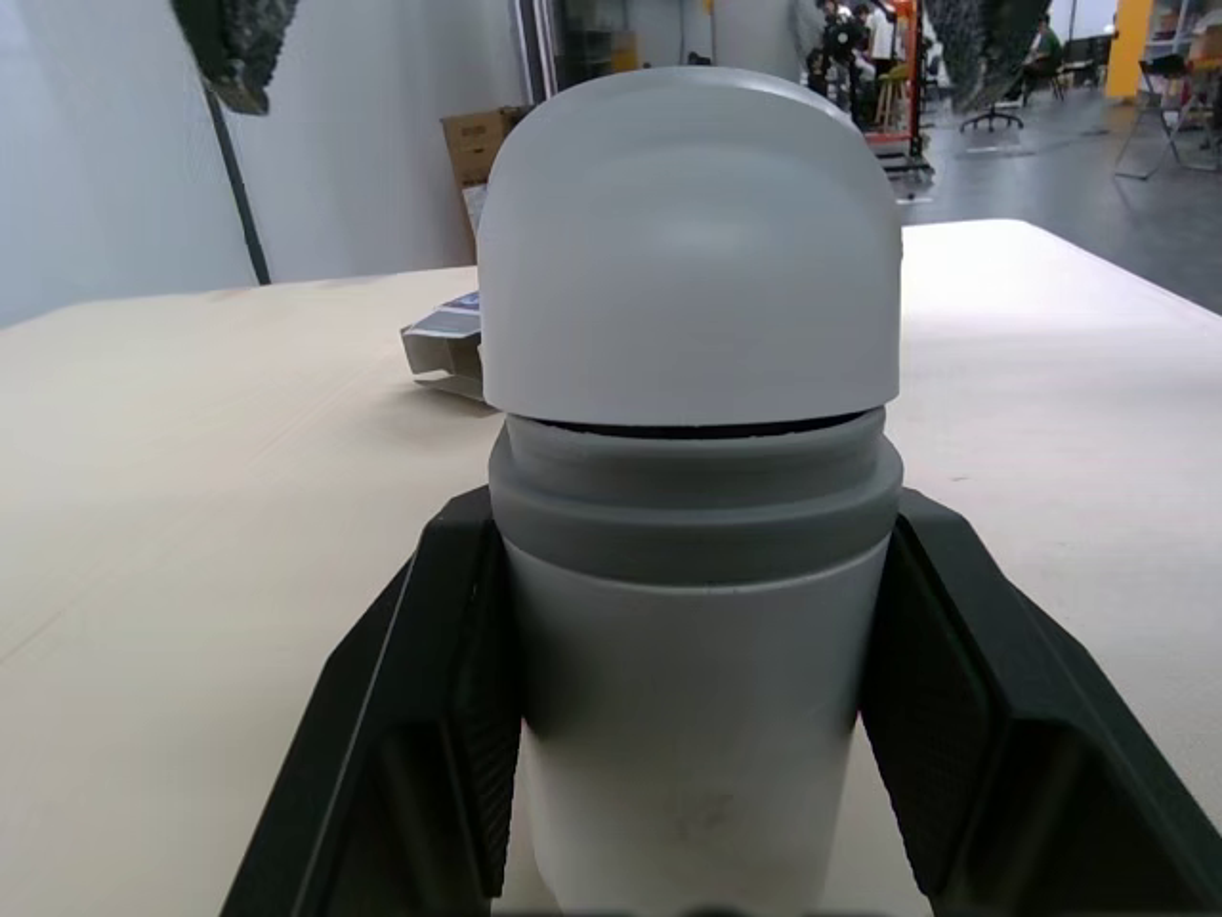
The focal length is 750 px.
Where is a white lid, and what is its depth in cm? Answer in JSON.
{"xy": [690, 228], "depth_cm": 6.2}
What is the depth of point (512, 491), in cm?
7.0
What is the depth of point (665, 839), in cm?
7.8
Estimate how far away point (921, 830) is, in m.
0.071
